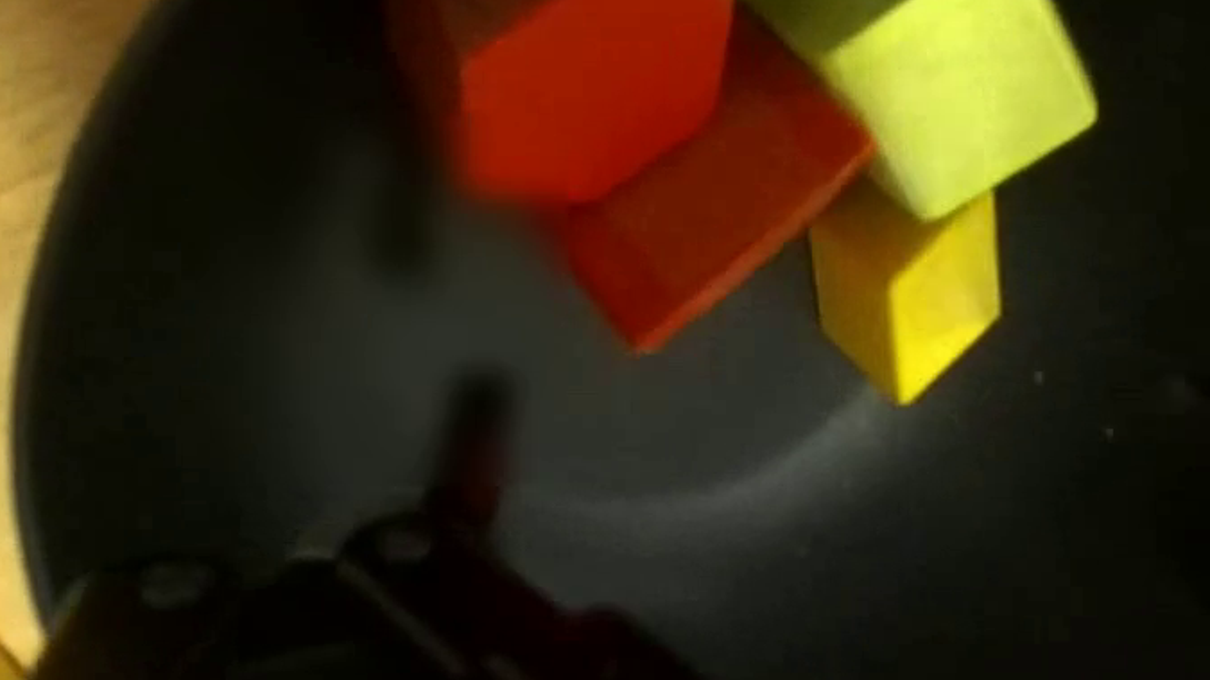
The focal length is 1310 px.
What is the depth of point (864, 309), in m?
0.195
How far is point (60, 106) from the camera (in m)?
0.177
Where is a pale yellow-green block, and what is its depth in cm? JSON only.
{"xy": [959, 72], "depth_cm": 16.3}
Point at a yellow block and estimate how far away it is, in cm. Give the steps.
Location: (922, 298)
Endpoints: (816, 293), (999, 286)
Size in pixels = sqrt((999 - 816)^2 + (293 - 286)^2) = 183 px
Actual size: about 2.7 cm
Depth = focal length * actual size / size in pixels = 1310 * 2.7 / 183 = 19.3 cm
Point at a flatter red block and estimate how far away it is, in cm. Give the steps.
Location: (717, 189)
Endpoints: (593, 298), (814, 77)
Size in pixels = sqrt((814 - 593)^2 + (298 - 77)^2) = 313 px
Actual size: about 3.9 cm
Depth = focal length * actual size / size in pixels = 1310 * 3.9 / 313 = 16.3 cm
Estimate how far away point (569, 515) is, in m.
0.216
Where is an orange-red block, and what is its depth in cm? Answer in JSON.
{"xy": [594, 72], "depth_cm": 14.8}
